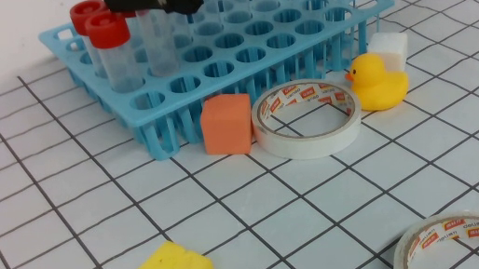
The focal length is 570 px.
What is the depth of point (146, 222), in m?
0.409
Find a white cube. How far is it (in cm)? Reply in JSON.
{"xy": [390, 45], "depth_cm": 51.2}
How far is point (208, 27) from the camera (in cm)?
51.8
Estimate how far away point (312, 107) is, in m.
0.502
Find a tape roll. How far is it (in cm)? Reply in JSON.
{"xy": [309, 147], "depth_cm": 44.4}
